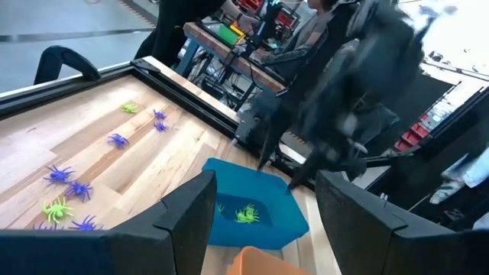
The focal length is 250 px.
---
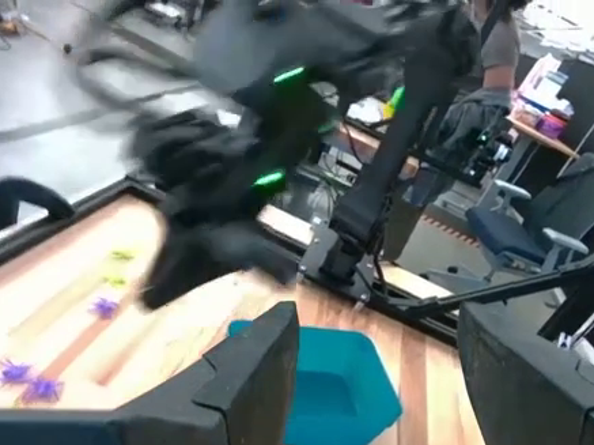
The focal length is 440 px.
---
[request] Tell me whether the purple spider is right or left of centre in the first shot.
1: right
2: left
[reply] 2
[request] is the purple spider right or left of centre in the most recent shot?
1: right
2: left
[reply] 2
